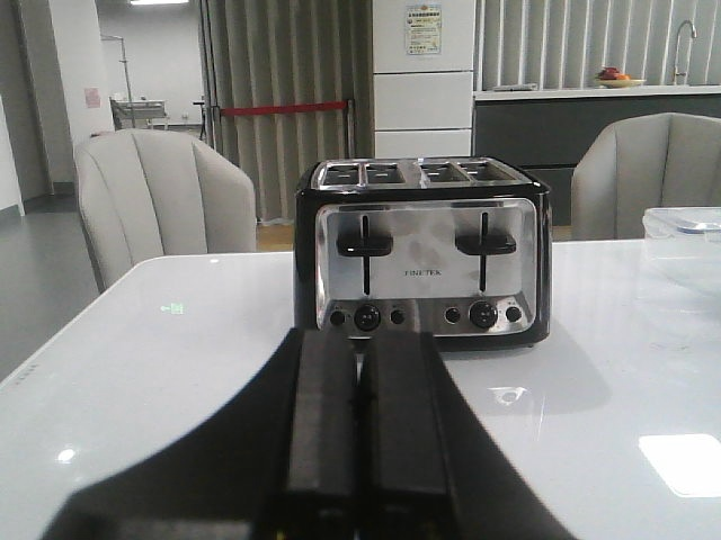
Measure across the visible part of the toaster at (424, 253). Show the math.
True size ≈ 24.7 cm
Opposite edges: (295, 253), (549, 253)
Size in the image = 549 - 295 = 254 px
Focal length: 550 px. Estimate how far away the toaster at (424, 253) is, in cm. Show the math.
Distance from the camera = focal length × true size / size in the image = 550 × 24.7 / 254 = 53.5 cm
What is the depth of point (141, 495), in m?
0.06
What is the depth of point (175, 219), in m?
1.58
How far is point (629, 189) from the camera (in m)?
1.67
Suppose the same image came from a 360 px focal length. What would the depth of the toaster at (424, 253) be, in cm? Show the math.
Distance from the camera = focal length × true size / size in the image = 360 × 24.7 / 254 = 35.0 cm
